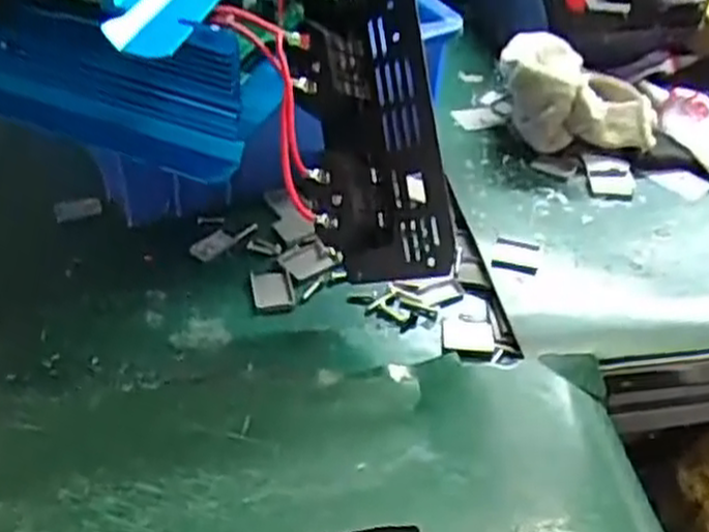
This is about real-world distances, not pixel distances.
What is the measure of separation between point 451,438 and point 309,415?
2.24 inches

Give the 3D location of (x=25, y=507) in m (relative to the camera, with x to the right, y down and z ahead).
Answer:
(-0.114, 0.083, 0.288)

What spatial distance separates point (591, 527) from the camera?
0.968ft

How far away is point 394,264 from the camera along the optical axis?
35.2 centimetres

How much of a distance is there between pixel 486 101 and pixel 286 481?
0.939ft

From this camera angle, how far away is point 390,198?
34.9 cm

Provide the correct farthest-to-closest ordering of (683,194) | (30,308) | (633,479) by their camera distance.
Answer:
(683,194) > (30,308) > (633,479)

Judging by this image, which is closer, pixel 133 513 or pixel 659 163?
pixel 133 513

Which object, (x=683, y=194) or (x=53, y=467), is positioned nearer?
(x=53, y=467)

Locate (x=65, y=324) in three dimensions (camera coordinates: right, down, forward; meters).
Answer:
(-0.122, 0.025, 0.351)

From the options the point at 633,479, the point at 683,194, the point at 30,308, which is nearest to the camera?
the point at 633,479

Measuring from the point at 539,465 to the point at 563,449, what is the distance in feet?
0.046

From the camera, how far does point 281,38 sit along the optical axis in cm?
31.0

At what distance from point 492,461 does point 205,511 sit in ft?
0.354

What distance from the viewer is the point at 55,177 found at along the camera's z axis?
423 millimetres

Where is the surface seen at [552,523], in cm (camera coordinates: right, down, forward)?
(7.2, 9.4, 29.6)

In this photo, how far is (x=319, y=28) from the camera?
0.326 metres

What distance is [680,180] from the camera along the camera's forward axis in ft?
1.494

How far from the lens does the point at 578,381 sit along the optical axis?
34.3 cm

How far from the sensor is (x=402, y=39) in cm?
33.4

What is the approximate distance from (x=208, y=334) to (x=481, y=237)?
144 mm

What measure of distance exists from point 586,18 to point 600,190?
10.8cm

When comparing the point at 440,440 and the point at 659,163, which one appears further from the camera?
the point at 659,163
